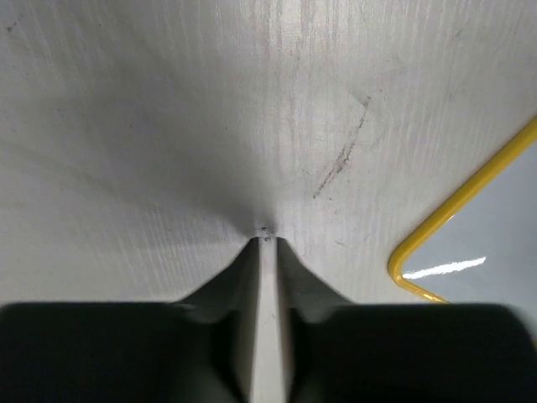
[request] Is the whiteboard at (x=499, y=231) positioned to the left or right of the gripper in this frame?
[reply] Looks like right.
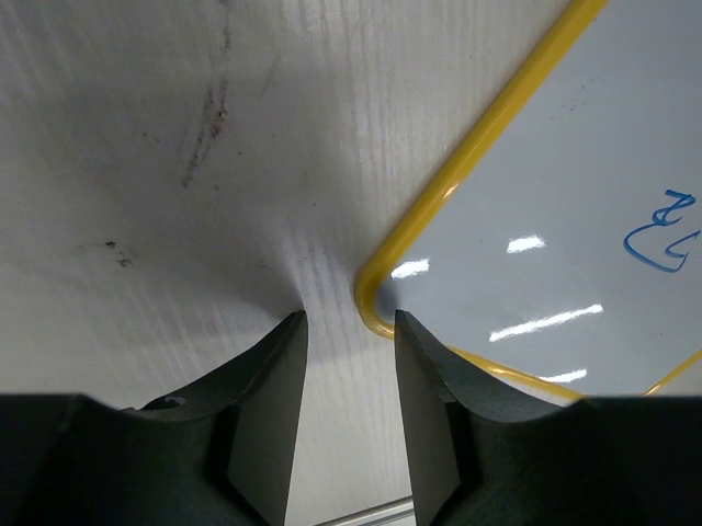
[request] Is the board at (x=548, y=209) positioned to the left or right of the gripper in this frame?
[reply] Looks like right.
